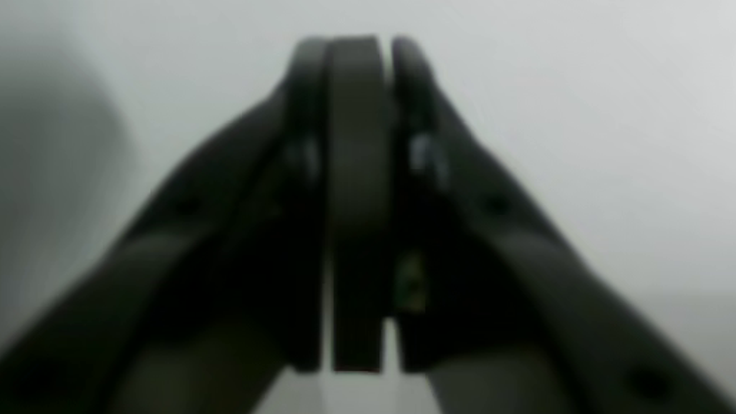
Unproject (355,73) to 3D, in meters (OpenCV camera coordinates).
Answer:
(-0.002, -0.018, 0.104)

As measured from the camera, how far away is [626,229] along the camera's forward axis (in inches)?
6.88

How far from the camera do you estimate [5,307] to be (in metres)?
0.187

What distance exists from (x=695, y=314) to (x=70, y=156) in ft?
0.477

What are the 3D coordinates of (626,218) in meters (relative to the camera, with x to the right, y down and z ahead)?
(0.057, 0.002, 0.174)

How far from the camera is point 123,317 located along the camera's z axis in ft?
0.230

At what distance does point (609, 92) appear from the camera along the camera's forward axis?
170 millimetres

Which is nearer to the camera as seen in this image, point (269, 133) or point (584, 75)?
point (269, 133)

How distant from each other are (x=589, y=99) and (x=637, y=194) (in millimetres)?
23

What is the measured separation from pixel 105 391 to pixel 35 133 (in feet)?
0.440

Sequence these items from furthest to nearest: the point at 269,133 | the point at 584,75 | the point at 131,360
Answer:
the point at 584,75, the point at 269,133, the point at 131,360

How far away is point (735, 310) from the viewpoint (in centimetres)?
17.6

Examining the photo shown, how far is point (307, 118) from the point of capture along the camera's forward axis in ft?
0.322

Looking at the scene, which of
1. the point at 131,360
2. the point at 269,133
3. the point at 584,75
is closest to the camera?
the point at 131,360

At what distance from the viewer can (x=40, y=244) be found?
0.185 metres

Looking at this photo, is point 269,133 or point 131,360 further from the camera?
point 269,133

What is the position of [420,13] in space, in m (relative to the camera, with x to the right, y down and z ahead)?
(0.012, -0.043, 0.170)

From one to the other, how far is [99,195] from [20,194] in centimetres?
1.9

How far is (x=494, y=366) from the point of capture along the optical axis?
0.082 m

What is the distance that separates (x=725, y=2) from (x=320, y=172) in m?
0.116

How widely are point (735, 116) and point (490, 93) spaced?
0.173ft

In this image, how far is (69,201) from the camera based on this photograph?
0.183 m

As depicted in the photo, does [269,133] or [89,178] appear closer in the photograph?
[269,133]
